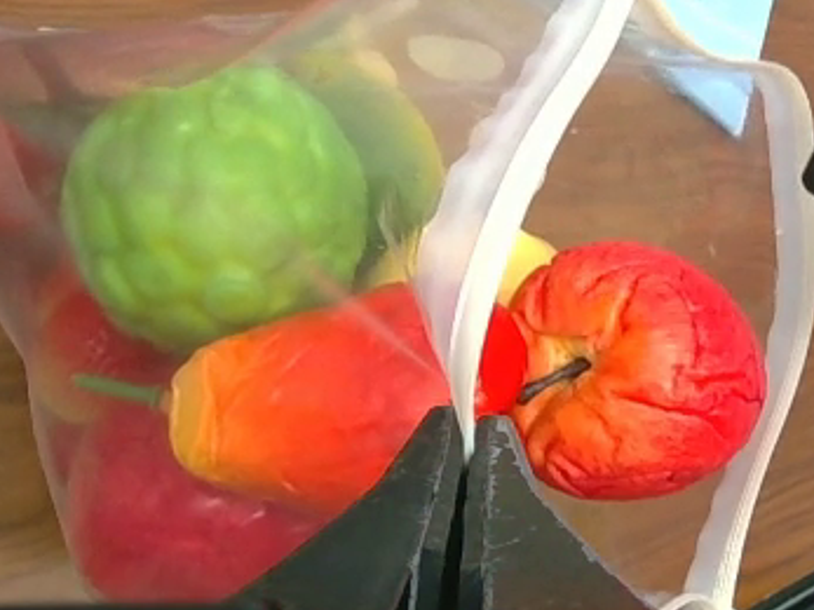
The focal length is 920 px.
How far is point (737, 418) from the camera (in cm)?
20.0
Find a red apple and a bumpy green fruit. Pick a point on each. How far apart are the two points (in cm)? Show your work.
Red apple: at (643, 392), depth ≈ 19.9 cm
Bumpy green fruit: at (212, 209), depth ≈ 20.3 cm
Offset in the image plane ≈ 10.3 cm
Depth offset = 20.3 − 19.9 = 0.4 cm
Distance = √(offset in the image plane² + depth offset²) = √(10.3² + 0.4²) = 10.3 cm
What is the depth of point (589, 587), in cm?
7.9
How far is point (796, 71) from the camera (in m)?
0.662
